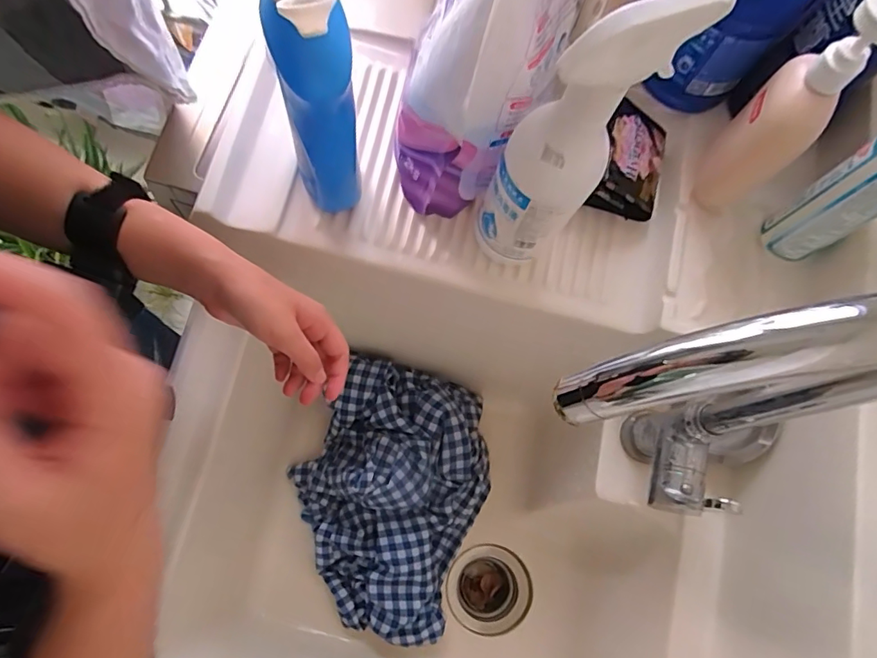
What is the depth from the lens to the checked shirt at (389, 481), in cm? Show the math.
Opposite edges: (428, 373), (345, 627)
Actual size across the line of sight ≈ 32.5 cm
Size in pixels = √((428 − 345)² + (627 − 373)²) = 267 px
Focal length ≈ 500 px
Depth = focal length × actual size / size in pixels = 500 × 32.5 / 267 = 60.9 cm
